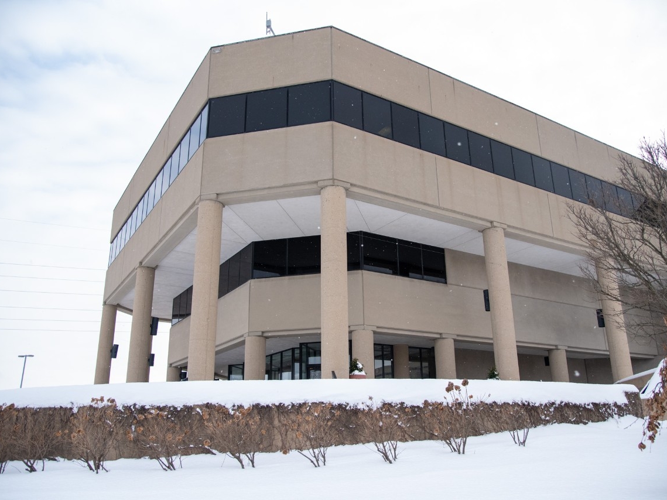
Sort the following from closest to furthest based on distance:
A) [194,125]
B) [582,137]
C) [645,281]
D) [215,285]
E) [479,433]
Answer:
1. [479,433]
2. [645,281]
3. [215,285]
4. [194,125]
5. [582,137]

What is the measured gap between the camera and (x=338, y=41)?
19.7 meters

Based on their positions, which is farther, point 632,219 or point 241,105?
point 241,105

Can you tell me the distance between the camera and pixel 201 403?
438 inches

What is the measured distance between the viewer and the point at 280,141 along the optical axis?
1887cm

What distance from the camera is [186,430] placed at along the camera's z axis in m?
10.1

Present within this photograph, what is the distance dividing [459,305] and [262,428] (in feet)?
49.6

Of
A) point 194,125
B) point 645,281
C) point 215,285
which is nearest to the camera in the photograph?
point 645,281

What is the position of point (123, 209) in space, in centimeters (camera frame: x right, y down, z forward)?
(-1229, -235, 3122)

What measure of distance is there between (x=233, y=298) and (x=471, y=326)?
10.7m

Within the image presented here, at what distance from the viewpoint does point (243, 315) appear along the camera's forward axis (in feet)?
74.0

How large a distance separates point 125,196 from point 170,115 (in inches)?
356

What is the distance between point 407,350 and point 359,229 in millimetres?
6399

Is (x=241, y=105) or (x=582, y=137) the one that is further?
(x=582, y=137)

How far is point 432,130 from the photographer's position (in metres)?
21.4

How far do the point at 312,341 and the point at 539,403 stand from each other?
12.5 metres

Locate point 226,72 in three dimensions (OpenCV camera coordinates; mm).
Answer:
(-4072, -6767, 20339)

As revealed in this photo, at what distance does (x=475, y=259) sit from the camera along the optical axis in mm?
25549

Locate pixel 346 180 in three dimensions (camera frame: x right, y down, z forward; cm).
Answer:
(44, -238, 1817)

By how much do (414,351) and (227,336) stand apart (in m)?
8.68

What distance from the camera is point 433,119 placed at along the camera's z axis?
2163 cm

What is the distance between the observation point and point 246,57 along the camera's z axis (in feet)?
66.6
